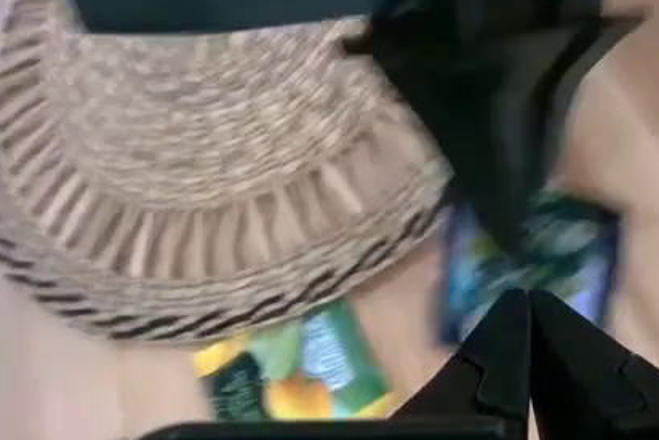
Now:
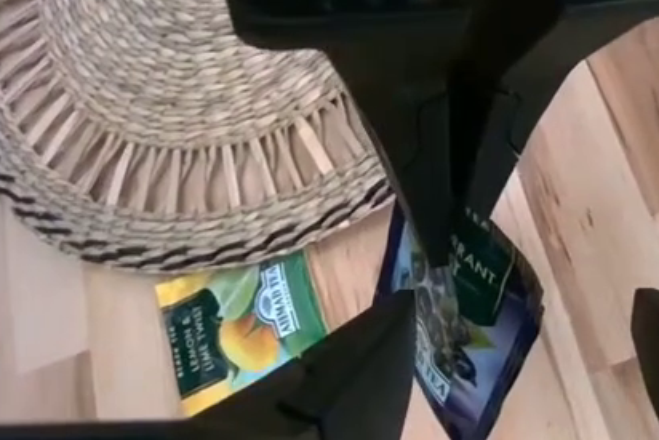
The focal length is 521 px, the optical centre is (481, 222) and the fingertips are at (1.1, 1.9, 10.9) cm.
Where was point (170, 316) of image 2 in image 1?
[211, 385]
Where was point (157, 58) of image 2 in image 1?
[168, 122]
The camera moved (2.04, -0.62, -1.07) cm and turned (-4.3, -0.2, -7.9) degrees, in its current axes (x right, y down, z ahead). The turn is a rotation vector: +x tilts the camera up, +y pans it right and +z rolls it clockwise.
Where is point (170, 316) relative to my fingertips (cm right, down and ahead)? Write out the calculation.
Same point in image 1: (211, 385)
Lens distortion: small
Without the rotation = (211, 385) rotated by (4.3, 0.2, 7.9) degrees = (201, 305)
Shift in x = 201 − 170 = 31 px
Pixels from centre = 201 − 481 = -280 px
Depth = (focal length × move right − pixels from centre × move ahead) / shift = (521 × 2.04 − (-280) × (-1.07)) / 31 = (1062.84 − 299.6) / 31 = 763.24 / 31 = 24.6 cm
Right of the camera ≈ -14.9 cm
Down from the camera ≈ 4.4 cm
Offset = (right, down, depth) − fingertips = (-14.9, 4.4, 24.6) − (1.1, 1.9, 10.9) = (-16.0, 2.5, 13.7) cm
Between the fingers? no
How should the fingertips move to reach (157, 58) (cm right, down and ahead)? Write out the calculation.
Same point in image 1: (168, 122)
Lens distortion: small
Without the rotation = (168, 122) rotated by (4.3, 0.2, 7.9) degrees = (184, 38)
Shift in x = 184 − 157 = 27 px
Pixels from centre = 184 − 481 = -297 px
Depth = (focal length × move right − pixels from centre × move ahead) / shift = (521 × 2.04 − (-297) × (-1.07)) / 27 = (1062.84 − 317.79) / 27 = 745.05 / 27 = 27.6 cm
Right of the camera ≈ -17.4 cm
Down from the camera ≈ -8.8 cm
Offset = (right, down, depth) − fingertips = (-17.4, -8.8, 27.6) − (1.1, 1.9, 10.9) = (-18.5, -10.7, 16.7) cm
Between the fingers? no
